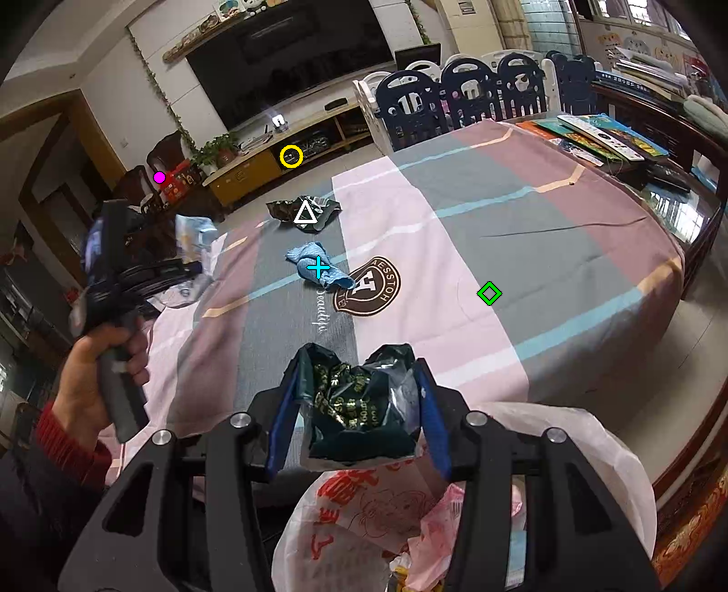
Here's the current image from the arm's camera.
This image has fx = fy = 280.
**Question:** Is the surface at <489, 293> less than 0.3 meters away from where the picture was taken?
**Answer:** yes

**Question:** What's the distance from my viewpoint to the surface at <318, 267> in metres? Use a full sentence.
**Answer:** The camera is separated from the surface at <318, 267> by 0.327 meters.

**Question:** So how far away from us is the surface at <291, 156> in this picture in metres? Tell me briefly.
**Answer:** The surface at <291, 156> is at a depth of 2.064 meters.

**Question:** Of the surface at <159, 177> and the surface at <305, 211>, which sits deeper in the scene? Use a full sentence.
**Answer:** Of the surface at <159, 177> and the surface at <305, 211>, the more distant from the viewpoint is the surface at <159, 177>.

